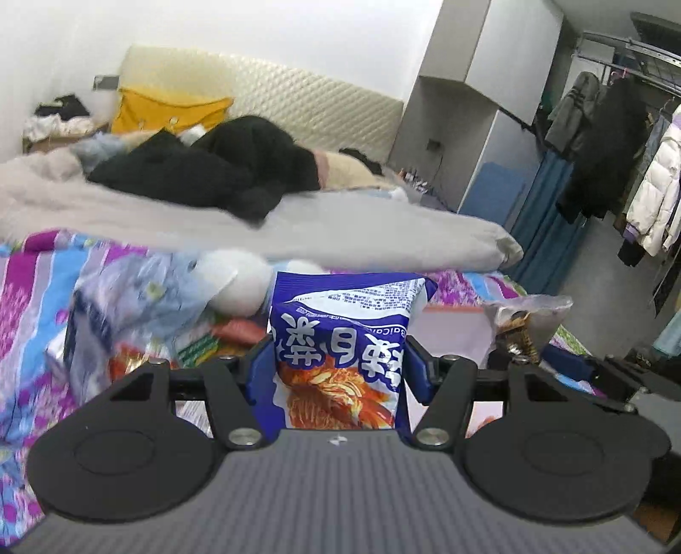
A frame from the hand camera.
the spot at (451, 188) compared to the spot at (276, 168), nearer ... the spot at (276, 168)
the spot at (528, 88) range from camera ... 1.67 meters
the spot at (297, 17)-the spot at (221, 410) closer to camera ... the spot at (221, 410)
